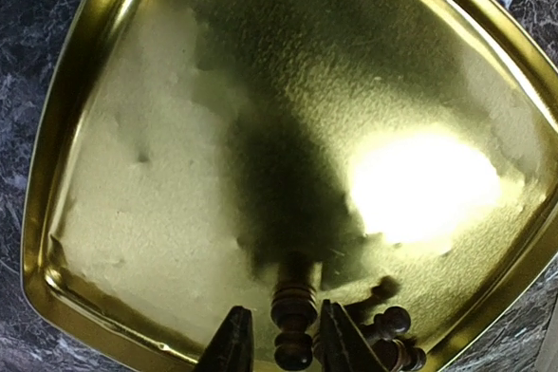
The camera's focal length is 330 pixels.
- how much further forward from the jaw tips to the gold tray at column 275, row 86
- 19 mm
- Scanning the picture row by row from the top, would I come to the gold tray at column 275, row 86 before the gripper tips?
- yes
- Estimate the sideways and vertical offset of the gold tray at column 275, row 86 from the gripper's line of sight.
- 4 mm left; 67 mm up
